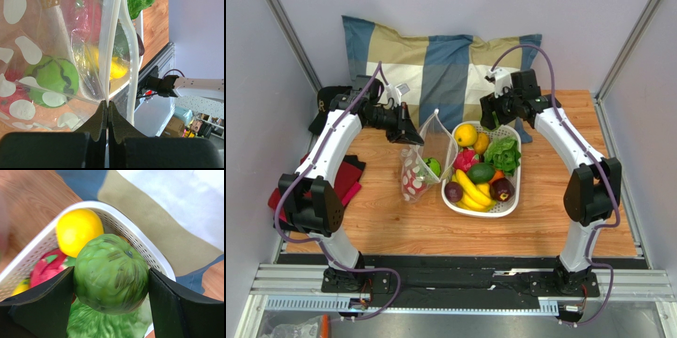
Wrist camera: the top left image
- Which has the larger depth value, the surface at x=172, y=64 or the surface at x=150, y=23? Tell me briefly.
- The more distant is the surface at x=172, y=64.
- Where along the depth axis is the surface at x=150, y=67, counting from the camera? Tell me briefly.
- Somewhere near 0.699 m.
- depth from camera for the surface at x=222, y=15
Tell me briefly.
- Maybe 0.622 m.
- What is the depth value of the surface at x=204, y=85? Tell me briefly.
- Approximately 0.496 m.
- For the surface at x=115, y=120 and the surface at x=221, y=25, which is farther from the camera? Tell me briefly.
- I think the surface at x=221, y=25.
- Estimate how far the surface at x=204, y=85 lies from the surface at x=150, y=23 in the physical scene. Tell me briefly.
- 0.308 m
